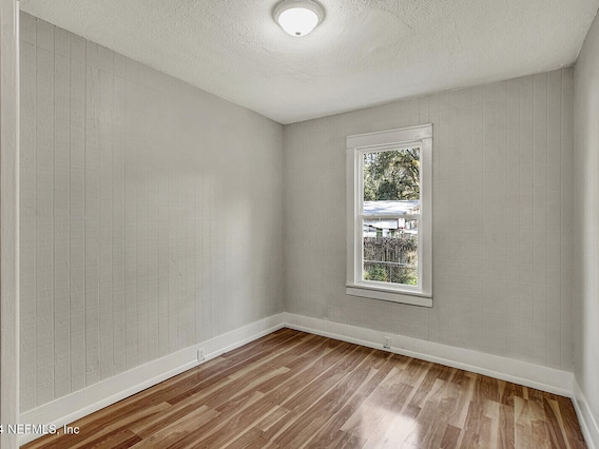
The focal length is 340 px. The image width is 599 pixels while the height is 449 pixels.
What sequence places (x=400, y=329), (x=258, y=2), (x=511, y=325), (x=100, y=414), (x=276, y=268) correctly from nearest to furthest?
(x=258, y=2) → (x=100, y=414) → (x=511, y=325) → (x=400, y=329) → (x=276, y=268)

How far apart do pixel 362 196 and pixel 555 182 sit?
1.77m

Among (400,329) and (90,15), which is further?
(400,329)

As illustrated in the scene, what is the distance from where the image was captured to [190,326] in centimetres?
314

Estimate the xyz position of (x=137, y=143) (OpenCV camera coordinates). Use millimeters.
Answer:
(-1308, -652, 2736)

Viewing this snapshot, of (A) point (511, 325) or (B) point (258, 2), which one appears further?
(A) point (511, 325)

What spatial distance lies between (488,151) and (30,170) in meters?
3.52

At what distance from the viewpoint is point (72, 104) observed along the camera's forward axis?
234 centimetres

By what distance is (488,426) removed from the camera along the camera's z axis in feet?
7.42

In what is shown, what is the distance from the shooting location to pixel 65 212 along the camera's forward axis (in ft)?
7.52

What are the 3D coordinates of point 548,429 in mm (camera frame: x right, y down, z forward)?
(1664, 1368, 2228)

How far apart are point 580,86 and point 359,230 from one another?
2.24 meters

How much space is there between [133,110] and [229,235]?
148 cm

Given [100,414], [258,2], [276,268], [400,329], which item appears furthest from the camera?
[276,268]

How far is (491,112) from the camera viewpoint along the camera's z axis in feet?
9.83

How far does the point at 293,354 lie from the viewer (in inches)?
136

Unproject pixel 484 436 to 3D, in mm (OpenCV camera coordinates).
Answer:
(1193, 1369, 2156)

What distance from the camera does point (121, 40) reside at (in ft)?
7.93

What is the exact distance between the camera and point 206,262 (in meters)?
3.32

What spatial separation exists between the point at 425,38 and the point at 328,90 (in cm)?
109

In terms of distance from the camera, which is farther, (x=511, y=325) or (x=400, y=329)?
(x=400, y=329)

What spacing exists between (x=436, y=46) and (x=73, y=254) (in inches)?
116

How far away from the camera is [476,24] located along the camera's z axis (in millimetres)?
2157
